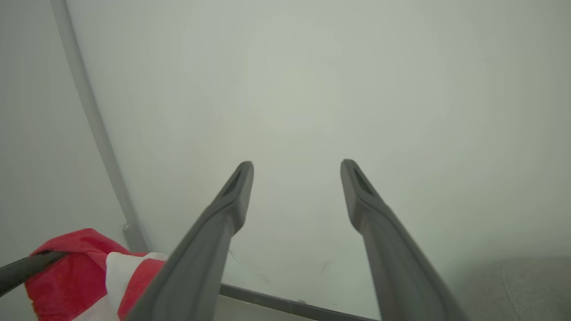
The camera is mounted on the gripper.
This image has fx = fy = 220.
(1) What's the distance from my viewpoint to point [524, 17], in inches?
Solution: About 10.1 inches.
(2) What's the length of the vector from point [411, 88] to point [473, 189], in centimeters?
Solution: About 19.2 centimeters.
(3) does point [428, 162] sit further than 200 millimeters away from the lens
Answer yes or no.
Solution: Yes.
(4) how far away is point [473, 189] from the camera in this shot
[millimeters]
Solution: About 346 millimeters.
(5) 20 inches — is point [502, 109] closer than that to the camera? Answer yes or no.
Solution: Yes.
